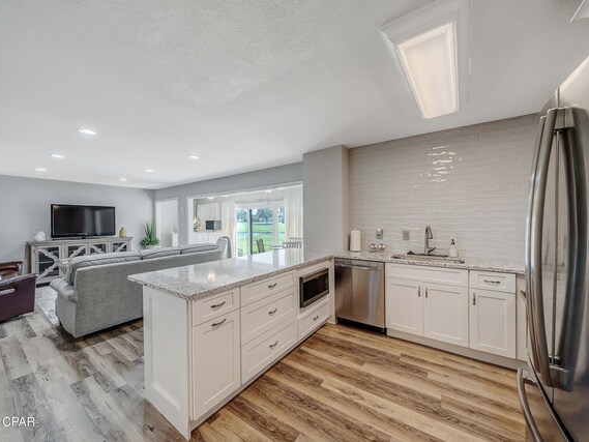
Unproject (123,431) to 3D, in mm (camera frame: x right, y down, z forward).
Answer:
(-1066, 1312, 1538)

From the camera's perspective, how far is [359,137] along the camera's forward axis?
308 cm

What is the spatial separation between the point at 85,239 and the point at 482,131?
25.3 ft

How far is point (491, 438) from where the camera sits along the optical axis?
4.99 ft

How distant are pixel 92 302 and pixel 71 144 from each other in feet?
6.68

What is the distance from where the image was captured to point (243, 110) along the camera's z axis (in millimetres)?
2310

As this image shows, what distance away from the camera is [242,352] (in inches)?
72.9

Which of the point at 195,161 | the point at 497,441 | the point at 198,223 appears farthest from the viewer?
the point at 198,223

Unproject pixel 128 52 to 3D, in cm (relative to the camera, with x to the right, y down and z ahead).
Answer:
(-101, -103, 150)

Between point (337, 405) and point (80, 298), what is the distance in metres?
2.72

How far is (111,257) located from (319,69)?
2.97 m

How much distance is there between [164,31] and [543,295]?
202 cm

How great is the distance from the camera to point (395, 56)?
1550mm

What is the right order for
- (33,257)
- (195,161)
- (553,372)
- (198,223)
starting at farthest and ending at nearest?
(198,223) → (33,257) → (195,161) → (553,372)

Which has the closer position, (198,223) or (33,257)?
(33,257)

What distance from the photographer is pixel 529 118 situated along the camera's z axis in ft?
8.23

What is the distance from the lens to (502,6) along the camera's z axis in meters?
1.24

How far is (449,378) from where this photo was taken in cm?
210

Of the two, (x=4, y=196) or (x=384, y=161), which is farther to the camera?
(x=4, y=196)

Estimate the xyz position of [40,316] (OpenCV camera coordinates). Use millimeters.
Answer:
(-3483, 1309, 3373)

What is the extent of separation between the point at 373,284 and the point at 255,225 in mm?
5241

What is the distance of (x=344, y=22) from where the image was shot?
4.31ft

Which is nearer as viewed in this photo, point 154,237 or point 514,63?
point 514,63
